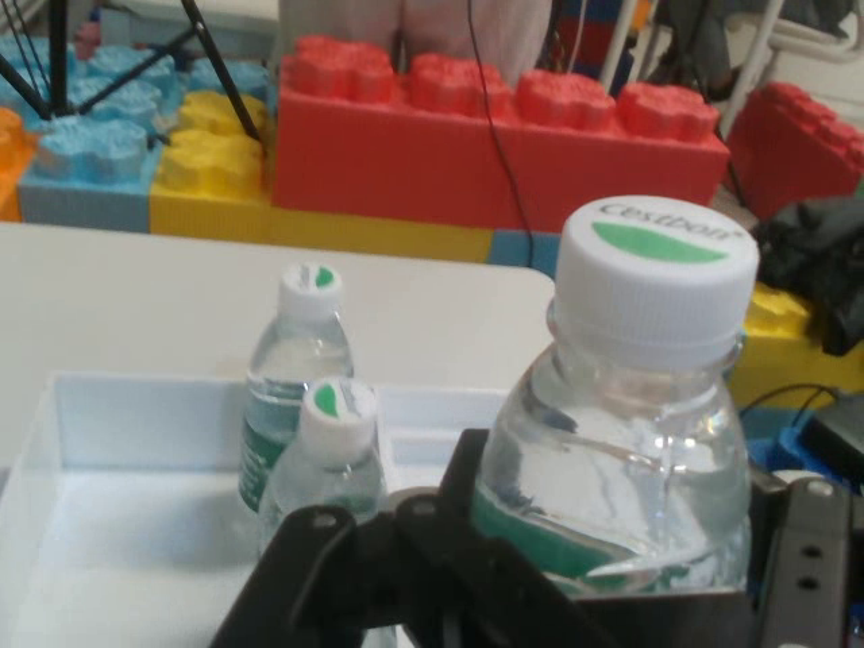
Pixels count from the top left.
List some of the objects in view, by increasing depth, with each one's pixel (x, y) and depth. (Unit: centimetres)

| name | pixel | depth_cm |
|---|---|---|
| white plastic tray | [122, 525] | 49.7 |
| blue toy block | [84, 172] | 101.2 |
| red toy block | [357, 137] | 101.4 |
| yellow toy block | [16, 147] | 103.5 |
| yellow toy block | [174, 213] | 103.6 |
| black tripod | [58, 104] | 106.9 |
| blue toy block | [508, 247] | 114.1 |
| yellow toy block | [209, 111] | 117.2 |
| blue toy block | [108, 62] | 125.1 |
| blue toy block | [250, 78] | 130.9 |
| black bag | [813, 250] | 132.0 |
| yellow toy block | [782, 347] | 132.8 |
| red toy block | [787, 147] | 240.9 |

